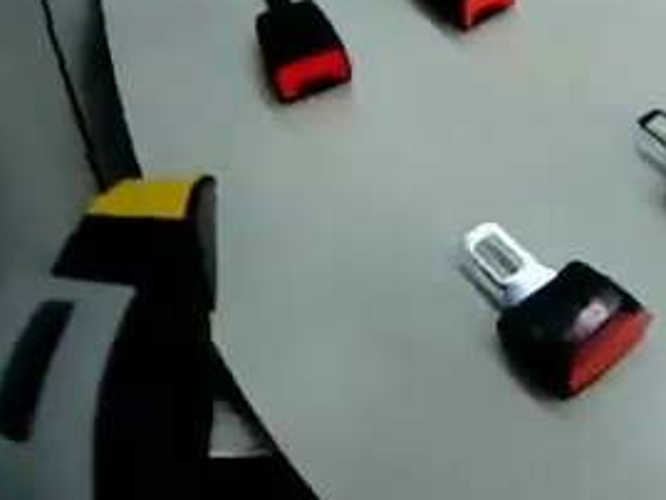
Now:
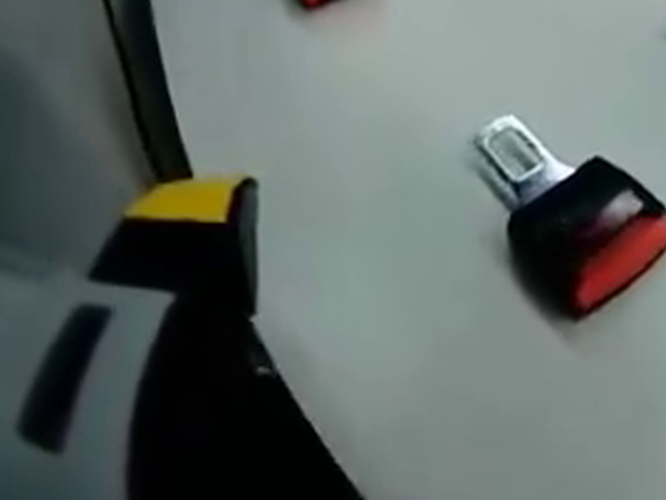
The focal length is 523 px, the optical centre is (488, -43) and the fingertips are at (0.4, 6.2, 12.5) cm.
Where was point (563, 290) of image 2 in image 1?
[551, 378]
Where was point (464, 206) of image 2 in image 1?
[453, 307]
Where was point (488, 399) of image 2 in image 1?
[491, 477]
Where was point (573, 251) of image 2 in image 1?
[562, 343]
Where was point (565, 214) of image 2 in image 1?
[552, 311]
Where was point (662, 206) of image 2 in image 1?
[637, 302]
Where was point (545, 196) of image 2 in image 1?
[532, 297]
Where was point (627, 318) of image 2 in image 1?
[607, 403]
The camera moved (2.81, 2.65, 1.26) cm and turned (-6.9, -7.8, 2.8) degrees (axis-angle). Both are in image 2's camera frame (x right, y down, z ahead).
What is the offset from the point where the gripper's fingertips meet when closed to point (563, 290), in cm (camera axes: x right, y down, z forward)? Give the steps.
Same point in image 1: (551, 378)
Lens distortion: too large to triangulate
Estimated depth ≈ 14.9 cm
Right of the camera ≈ 2.5 cm
Down from the camera ≈ 11.2 cm
From the fingertips = (right, down, depth) - fingertips = (2.5, 11.2, 14.9) - (0.4, 6.2, 12.5) = (2.1, 5.0, 2.4) cm
Between the fingers? no
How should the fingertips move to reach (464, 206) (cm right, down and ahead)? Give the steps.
Same point in image 1: (453, 307)
Lens distortion: large, but it has little effect on this depth
Corrected for the turn = (453, 307) rotated by (6.9, 7.8, -2.8) degrees = (539, 222)
Disparity in x = 539 - 464 = 75 px
Pixels from centre = 539 - 488 = 51 px
Depth = (focal length * move right - pixels from centre * move ahead) / disparity = (523 * 2.81 - 51 * 1.26) / 75 = (1469.63 - 64.26) / 75 = 1405.37 / 75 = 18.7 cm
Right of the camera ≈ -0.9 cm
Down from the camera ≈ 9.7 cm
From the fingertips = (right, down, depth) - fingertips = (-0.9, 9.7, 18.7) - (0.4, 6.2, 12.5) = (-1.3, 3.5, 6.2) cm
Between the fingers? no
